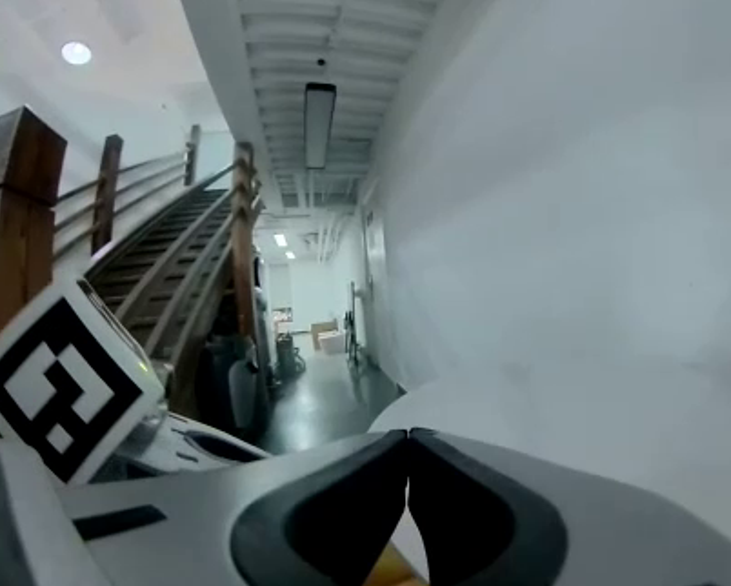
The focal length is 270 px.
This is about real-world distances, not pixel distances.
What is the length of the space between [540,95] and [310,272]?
12.990 feet

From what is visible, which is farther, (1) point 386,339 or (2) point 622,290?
(1) point 386,339

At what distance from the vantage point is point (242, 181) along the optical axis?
2313mm

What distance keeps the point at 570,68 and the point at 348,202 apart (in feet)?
11.53

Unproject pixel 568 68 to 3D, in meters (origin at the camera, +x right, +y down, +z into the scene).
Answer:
(0.576, -0.682, 0.533)

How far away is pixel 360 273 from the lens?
3667mm

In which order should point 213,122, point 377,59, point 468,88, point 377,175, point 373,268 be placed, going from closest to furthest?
point 468,88
point 377,59
point 377,175
point 373,268
point 213,122

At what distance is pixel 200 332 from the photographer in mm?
1597

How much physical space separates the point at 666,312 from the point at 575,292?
0.27 metres

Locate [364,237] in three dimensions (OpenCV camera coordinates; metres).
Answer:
(-0.020, -0.704, 3.462)

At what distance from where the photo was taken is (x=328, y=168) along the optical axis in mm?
3083

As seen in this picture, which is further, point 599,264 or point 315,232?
point 315,232

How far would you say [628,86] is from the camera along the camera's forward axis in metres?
0.38

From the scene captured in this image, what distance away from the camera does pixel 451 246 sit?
4.484 ft

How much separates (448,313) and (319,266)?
3.20 meters

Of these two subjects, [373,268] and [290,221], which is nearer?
[373,268]

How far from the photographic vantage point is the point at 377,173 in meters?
2.77

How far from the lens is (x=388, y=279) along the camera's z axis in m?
2.61

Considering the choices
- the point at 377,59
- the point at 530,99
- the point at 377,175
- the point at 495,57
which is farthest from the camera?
the point at 377,175

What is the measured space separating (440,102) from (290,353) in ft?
10.52

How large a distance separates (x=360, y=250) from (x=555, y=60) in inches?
123.24

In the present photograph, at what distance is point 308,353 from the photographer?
13.896 feet

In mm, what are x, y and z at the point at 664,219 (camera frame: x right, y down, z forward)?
(645, -163, 374)
